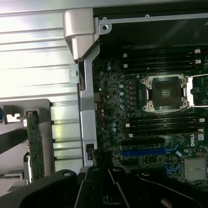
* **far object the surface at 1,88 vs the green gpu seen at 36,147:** The surface at 1,88.
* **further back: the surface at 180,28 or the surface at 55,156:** The surface at 55,156.
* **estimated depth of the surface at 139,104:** 355 mm.
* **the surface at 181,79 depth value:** 356 mm.
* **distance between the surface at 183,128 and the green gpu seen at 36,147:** 295 mm.
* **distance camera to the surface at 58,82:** 364 mm.
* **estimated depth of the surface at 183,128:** 358 mm.
